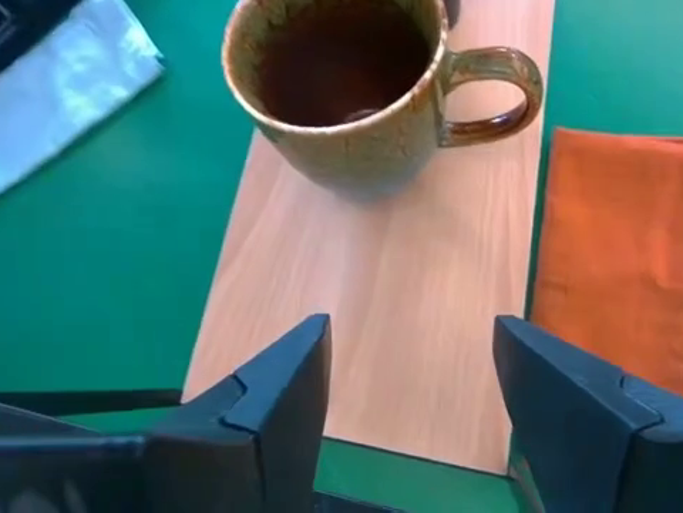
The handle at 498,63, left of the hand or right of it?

right

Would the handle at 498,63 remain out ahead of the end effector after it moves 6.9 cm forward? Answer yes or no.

Yes.

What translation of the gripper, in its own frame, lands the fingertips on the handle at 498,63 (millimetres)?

right 40, up 64 and forward 124

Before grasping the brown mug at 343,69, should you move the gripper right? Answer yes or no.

No.

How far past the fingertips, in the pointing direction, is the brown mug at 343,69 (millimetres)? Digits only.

183

